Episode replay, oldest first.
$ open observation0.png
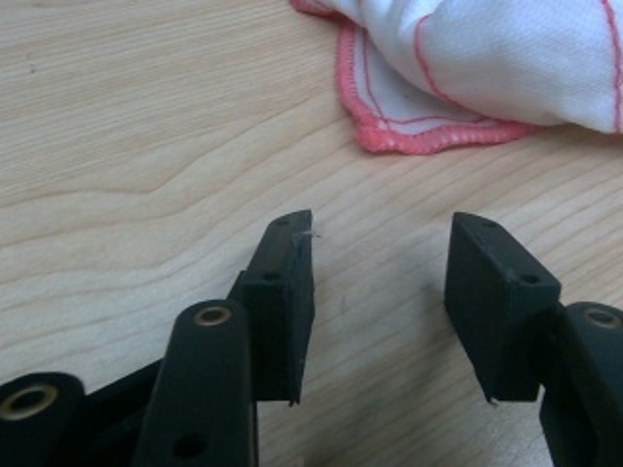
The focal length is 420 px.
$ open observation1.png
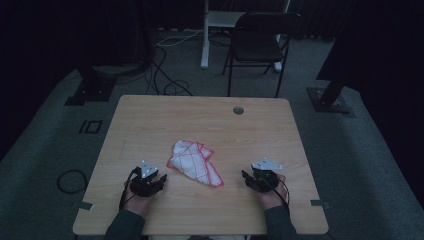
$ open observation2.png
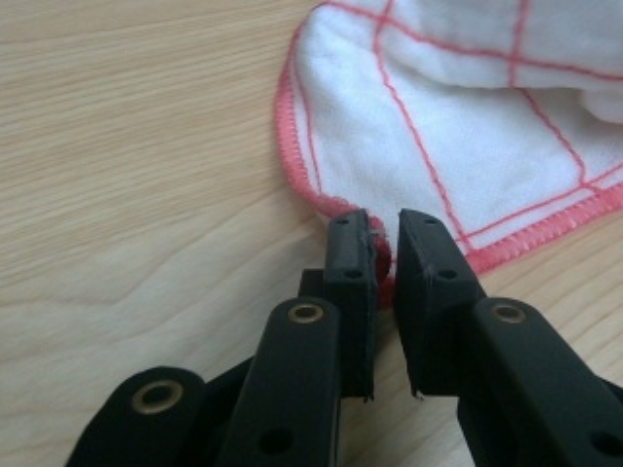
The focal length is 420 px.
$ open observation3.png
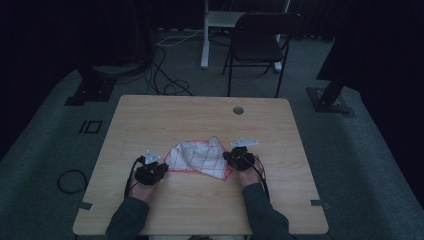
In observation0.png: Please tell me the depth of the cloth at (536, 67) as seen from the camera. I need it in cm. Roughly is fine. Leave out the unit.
10
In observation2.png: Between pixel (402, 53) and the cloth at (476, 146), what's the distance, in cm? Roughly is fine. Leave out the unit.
4
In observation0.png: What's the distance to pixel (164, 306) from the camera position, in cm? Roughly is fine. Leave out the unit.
11
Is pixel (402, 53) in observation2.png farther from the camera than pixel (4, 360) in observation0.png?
yes
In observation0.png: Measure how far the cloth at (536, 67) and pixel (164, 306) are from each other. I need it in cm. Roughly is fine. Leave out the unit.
11
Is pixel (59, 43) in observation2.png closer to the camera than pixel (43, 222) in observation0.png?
no
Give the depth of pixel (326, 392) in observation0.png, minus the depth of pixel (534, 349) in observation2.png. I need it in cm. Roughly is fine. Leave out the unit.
4
